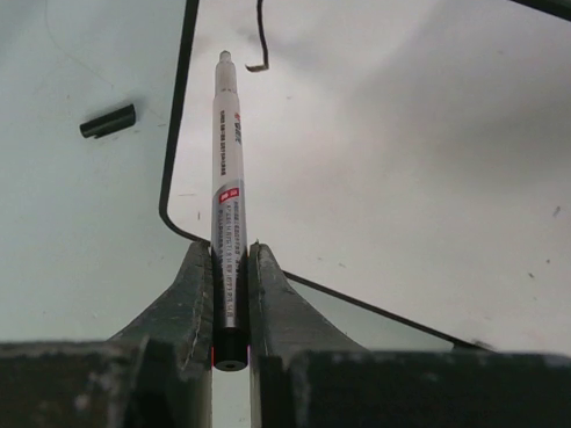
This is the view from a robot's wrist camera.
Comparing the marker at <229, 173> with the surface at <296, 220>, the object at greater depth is the surface at <296, 220>.
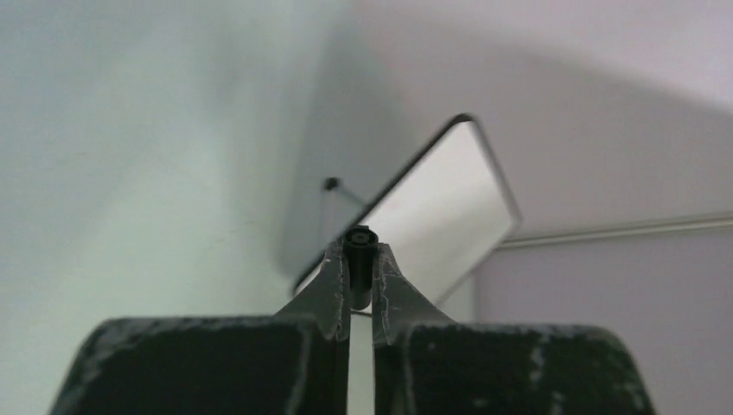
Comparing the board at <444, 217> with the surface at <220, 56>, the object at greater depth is the board at <444, 217>.
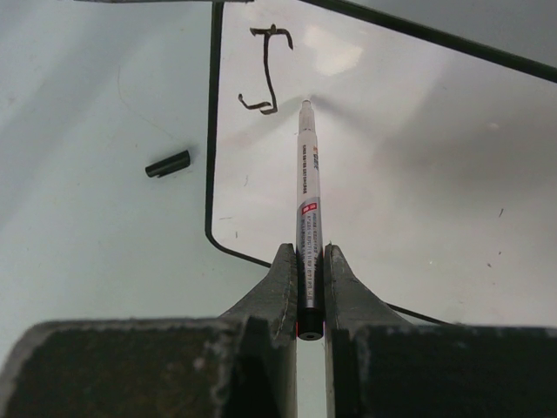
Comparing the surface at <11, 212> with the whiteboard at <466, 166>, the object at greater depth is the surface at <11, 212>.
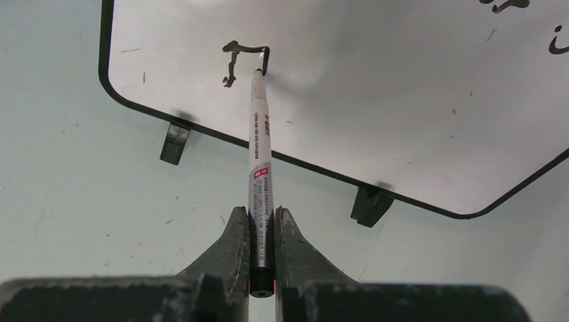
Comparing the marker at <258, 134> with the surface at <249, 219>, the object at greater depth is the marker at <258, 134>.
